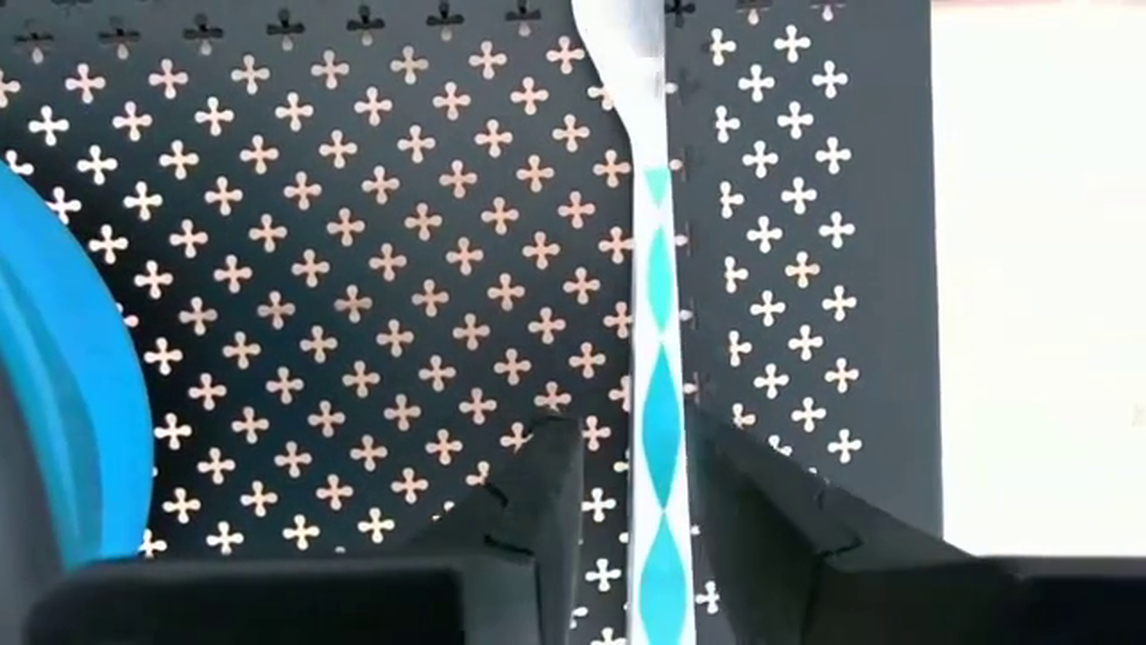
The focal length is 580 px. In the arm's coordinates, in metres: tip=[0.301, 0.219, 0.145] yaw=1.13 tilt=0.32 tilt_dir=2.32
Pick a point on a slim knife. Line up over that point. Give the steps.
Slim knife: at (661, 359)
Spot straight below the gripper: (620, 418)
Error right in the picture ≈ 0.008 m
Error up in the picture ≈ 0.011 m
Picture right, in the arm's axes = (cos(yaw), sin(yaw)) = (cos(1.13), sin(1.13)) = (0.427, 0.904)
Picture up, in the arm's axes = (-sin(yaw), cos(yaw)) = (-0.904, 0.427)
Move = error right × picture right + error up × picture up = 0.008 × (0.427, 0.904) + 0.011 × (-0.904, 0.427) = (-0.007, 0.012) m
New position = tip + move = (0.301, 0.219) + (-0.007, 0.012) = (0.294, 0.231) m
Length of the move = √((-0.007)² + 0.012²) = 0.014 m
Lined up before moving (within 0.02 m)? 0.014 < 0.02, so yes
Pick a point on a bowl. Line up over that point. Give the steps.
Bowl: at (74, 395)
Spot straight below the gripper: (620, 418)
Error right in the picture ≈ -0.088 m
Error up in the picture ≈ 0.011 m
Picture right, in the arm's axes = (cos(yaw), sin(yaw)) = (cos(1.13), sin(1.13)) = (0.427, 0.904)
Picture up, in the arm's axes = (-sin(yaw), cos(yaw)) = (-0.904, 0.427)
Move = error right × picture right + error up × picture up = -0.088 × (0.427, 0.904) + 0.011 × (-0.904, 0.427) = (-0.048, -0.075) m
New position = tip + move = (0.301, 0.219) + (-0.048, -0.075) = (0.253, 0.144) m
Length of the move = √((-0.048)² + (-0.075)²) = 0.089 m
Lined up before moving (within 0.02 m)? 0.089 ≥ 0.02, so no
